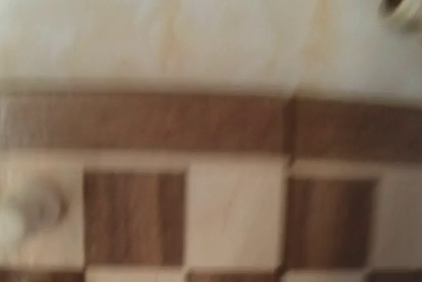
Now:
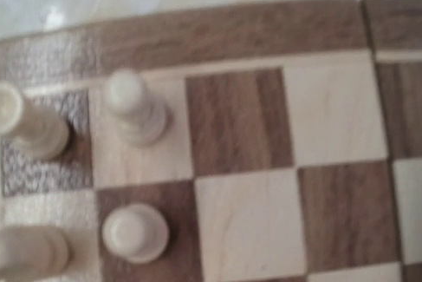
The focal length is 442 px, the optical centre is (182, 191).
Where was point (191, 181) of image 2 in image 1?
[82, 272]
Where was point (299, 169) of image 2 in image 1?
[188, 273]
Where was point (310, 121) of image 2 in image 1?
[207, 226]
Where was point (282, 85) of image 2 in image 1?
[185, 186]
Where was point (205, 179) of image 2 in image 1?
[96, 271]
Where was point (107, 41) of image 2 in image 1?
[4, 111]
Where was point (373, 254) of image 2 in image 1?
out of view
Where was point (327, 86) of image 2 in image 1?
[232, 192]
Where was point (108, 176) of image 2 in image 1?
[2, 257]
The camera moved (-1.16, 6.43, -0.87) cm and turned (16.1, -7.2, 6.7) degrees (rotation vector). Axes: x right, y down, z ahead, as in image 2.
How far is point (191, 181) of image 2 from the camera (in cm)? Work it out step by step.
Match in image 1: (82, 272)
Lens distortion: small
Without the rotation = (82, 272) rotated by (-16.1, 7.2, -6.7) degrees = (151, 417)
Disparity in y = 417 - 181 = 236 px
Pixels from centre = 417 - 191 = 226 px
Depth = (focal length × move down - pixels from centre × move ahead) / disparity = (442 × 6.43 - 226 × (-0.87)) / 236 = (2842.06 - (-196.62)) / 236 = 3038.68 / 236 = 12.9 cm
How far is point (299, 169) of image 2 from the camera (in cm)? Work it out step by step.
Match in image 1: (188, 273)
Lens distortion: small
Without the rotation = (188, 273) rotated by (-16.1, 7.2, -6.7) degrees = (266, 409)
Disparity in y = 409 - 169 = 240 px
Pixels from centre = 409 - 191 = 218 px
Depth = (focal length × move down - pixels from centre × move ahead) / disparity = (442 × 6.43 - 218 × (-0.87)) / 240 = (2842.06 - (-189.66)) / 240 = 3031.72 / 240 = 12.6 cm
